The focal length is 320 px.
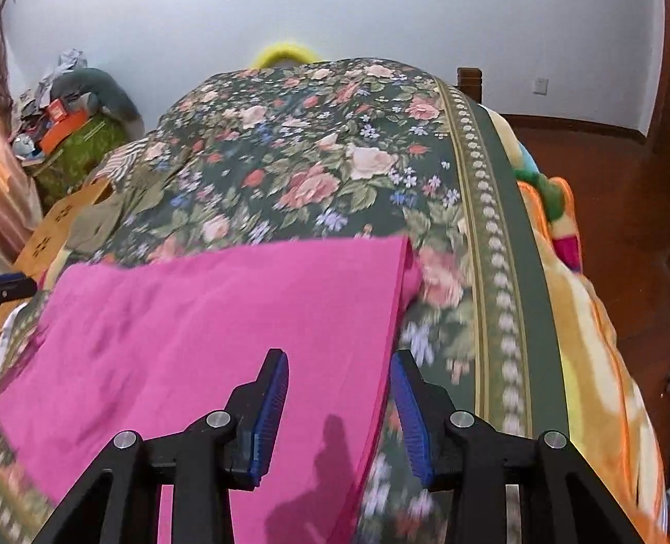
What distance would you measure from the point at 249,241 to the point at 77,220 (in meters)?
0.506

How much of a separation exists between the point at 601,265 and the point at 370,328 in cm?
112.4

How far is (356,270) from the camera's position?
0.744 ft

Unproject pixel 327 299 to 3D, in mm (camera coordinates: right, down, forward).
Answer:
(-5, 19, 217)

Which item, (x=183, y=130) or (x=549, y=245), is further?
(x=183, y=130)

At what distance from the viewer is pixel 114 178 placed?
80.1 cm

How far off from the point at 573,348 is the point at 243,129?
61.1cm

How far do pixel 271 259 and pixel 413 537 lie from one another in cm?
21.5

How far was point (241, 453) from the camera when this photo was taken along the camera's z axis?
7.1cm

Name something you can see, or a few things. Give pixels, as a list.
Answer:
- wooden floor (620, 183)

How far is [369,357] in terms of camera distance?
18.7 cm

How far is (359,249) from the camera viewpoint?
0.238 metres

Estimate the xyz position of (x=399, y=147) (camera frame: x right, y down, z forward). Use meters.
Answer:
(0.073, -0.143, 0.342)

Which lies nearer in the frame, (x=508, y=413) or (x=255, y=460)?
(x=255, y=460)

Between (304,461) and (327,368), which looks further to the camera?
(327,368)

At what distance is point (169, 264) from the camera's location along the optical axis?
26.6 cm

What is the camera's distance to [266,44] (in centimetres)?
115.6

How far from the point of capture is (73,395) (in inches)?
6.51
